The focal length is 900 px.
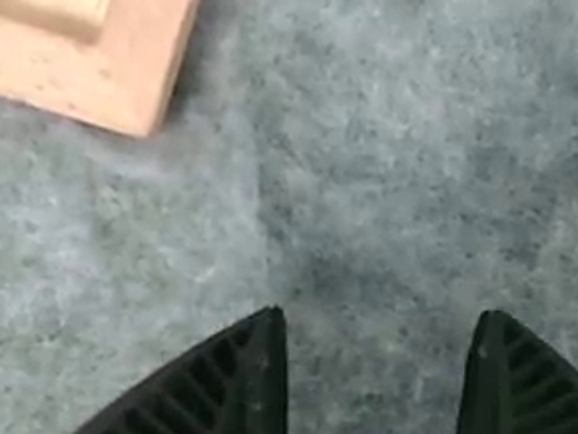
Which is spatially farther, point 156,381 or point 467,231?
point 467,231

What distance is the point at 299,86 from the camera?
0.400 ft

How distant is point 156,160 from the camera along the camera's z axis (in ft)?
0.40

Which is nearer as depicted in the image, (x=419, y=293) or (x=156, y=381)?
(x=156, y=381)

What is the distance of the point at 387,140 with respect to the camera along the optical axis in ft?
0.40

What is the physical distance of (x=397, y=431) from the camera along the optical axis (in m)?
0.13

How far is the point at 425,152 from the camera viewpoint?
12.4cm

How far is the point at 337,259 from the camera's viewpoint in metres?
0.12

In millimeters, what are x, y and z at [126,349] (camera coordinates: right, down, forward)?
(-22, 18, 123)

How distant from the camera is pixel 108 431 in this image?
93mm

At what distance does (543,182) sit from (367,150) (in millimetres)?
25

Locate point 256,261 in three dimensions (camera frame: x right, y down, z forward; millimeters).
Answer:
(-4, 6, 123)

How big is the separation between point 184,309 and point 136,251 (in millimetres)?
10

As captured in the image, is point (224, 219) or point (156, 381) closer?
point (156, 381)

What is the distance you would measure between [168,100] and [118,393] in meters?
0.04

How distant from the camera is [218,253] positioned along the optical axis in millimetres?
123

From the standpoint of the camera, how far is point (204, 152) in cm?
12.1

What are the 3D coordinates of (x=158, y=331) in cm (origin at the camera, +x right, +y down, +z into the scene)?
(-1.8, 1.5, 12.3)

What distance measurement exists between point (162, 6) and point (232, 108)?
1.8cm

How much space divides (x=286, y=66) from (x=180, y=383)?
0.148 ft
